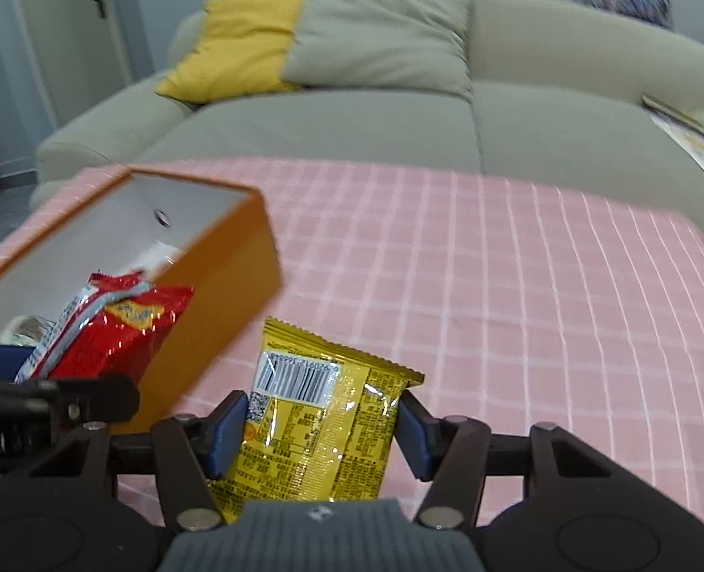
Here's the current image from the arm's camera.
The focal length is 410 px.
Input: how far away is the spot at (x=467, y=321) from the camera in this shot
Give it in cm. No need to be exact.
Output: Depth: 36 cm.
Input: I want to know how far the spot at (x=15, y=86) is from the camera. Give it in cm. No need to be exact.
Output: I'd estimate 144 cm.
Input: Which of the spot at (x=384, y=337) and the spot at (x=260, y=571) is at the front, depth-wise?
Output: The spot at (x=260, y=571), I think.
Input: What's the depth of the spot at (x=313, y=466) in this frame? Give it in cm. No need to be exact.
Output: About 11 cm.
Input: Say the depth of the spot at (x=442, y=224). Give it in cm. No need to be exact.
Output: The camera is 47 cm from the spot at (x=442, y=224).
